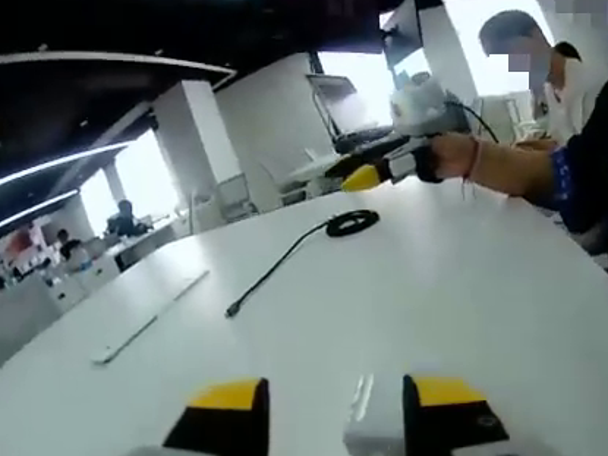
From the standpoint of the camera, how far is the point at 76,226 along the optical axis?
5.194 metres

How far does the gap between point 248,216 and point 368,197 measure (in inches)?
121.73

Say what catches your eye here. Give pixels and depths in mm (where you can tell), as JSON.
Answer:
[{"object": "white table", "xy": [498, 310], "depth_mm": 196}, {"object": "small white charger adapter", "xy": [368, 436], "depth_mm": 109}, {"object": "thin white strip", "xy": [154, 315], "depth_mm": 458}, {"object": "black Type-C cable", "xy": [353, 225]}]

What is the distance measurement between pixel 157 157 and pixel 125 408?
5.722 metres

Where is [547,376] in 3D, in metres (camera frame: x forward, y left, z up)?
(0.121, -0.138, -0.086)

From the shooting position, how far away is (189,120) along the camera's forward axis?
411.5cm

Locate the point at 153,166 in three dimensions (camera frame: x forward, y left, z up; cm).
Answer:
(522.3, 283.2, 114.7)

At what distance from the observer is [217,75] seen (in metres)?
4.705

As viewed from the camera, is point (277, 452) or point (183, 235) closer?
point (277, 452)

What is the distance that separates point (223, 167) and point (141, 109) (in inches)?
78.01

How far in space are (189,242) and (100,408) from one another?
2.758ft

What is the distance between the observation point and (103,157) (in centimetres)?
525.2

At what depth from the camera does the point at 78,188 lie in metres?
5.315

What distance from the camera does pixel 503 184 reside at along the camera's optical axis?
0.377 meters

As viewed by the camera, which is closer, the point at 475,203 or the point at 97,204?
the point at 475,203

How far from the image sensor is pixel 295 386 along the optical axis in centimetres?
21.1

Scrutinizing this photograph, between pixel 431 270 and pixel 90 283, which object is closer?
pixel 431 270

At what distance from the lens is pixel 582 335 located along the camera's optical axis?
129 mm
